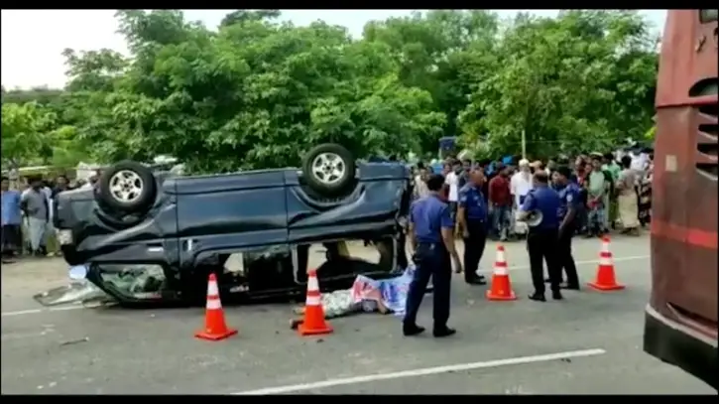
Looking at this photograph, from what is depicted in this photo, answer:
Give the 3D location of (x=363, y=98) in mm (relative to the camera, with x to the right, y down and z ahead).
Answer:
(92, -2381, 19688)

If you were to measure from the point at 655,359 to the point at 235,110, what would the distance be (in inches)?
513

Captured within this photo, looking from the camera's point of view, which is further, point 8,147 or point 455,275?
point 455,275

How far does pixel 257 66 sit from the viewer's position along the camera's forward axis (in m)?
19.0

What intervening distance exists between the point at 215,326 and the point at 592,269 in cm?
611

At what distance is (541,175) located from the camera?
963 cm

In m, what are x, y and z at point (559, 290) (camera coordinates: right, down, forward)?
(2.29, 1.01, 9.77)

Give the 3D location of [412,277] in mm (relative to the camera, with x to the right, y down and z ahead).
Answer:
(524, 751, 8492)

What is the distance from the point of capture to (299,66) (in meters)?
18.8

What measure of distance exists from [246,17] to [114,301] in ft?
32.7

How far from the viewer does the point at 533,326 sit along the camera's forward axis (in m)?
8.20

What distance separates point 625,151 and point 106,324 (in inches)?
791

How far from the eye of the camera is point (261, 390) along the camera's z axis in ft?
20.4

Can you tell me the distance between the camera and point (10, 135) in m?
3.17

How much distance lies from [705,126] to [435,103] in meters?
35.6

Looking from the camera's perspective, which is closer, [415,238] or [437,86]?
[415,238]

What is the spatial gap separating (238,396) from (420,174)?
11.7 meters

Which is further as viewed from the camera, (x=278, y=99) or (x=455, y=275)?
(x=278, y=99)

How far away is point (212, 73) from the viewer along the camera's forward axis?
17.8m

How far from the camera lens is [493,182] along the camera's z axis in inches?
631

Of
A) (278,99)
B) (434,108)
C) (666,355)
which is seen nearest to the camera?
(666,355)

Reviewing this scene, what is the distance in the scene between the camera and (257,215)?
30.9 feet

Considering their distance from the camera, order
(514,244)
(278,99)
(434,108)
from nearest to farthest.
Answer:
(514,244) → (278,99) → (434,108)
